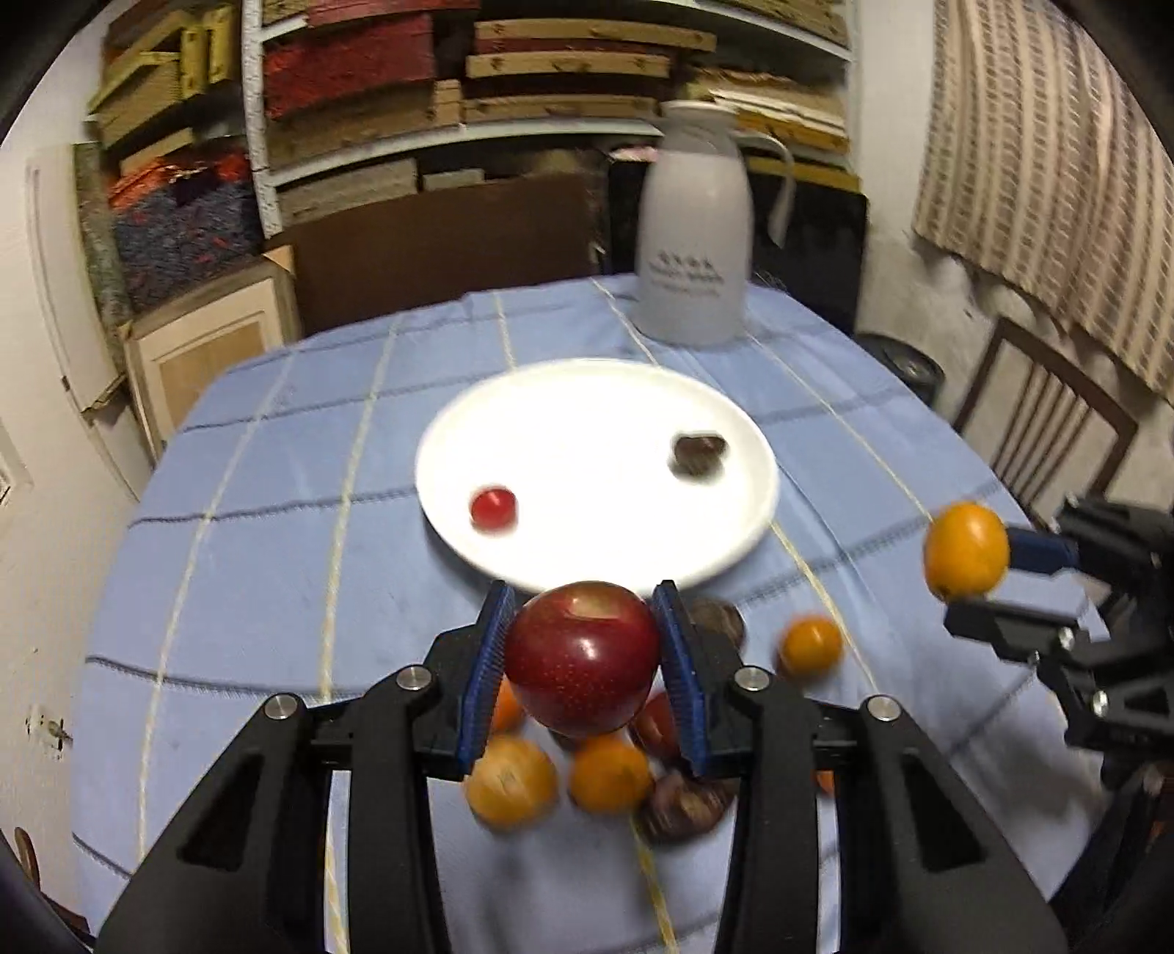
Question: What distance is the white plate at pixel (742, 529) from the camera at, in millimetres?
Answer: 272 millimetres.

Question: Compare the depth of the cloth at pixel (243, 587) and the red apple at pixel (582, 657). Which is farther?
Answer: The cloth.

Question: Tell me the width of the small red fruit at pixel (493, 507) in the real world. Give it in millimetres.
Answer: 30 millimetres.

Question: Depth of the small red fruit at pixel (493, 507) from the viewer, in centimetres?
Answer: 28.0 centimetres.

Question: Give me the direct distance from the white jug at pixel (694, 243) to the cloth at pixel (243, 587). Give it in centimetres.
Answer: 53.2 centimetres.

